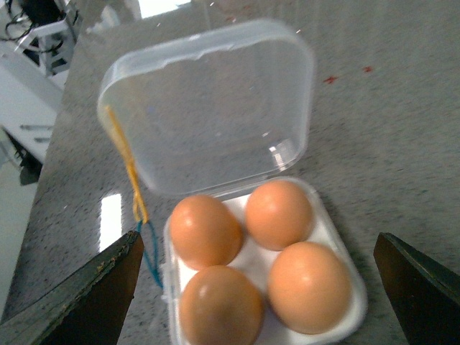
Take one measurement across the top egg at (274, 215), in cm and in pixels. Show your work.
True span ≈ 3.9 cm
Endpoints: (247, 227), (308, 201)
Span in pixels = √((308 - 247)² + (227 - 201)²) = 66 px
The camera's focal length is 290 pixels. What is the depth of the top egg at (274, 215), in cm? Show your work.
Distance = focal length × true span / span in pixels = 290 × 3.9 / 66 = 17.1 cm
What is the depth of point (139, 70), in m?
0.115
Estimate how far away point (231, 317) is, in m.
0.127
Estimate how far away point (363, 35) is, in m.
0.383
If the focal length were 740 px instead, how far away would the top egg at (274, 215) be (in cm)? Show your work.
Distance = focal length × true span / span in pixels = 740 × 3.9 / 66 = 43.7 cm
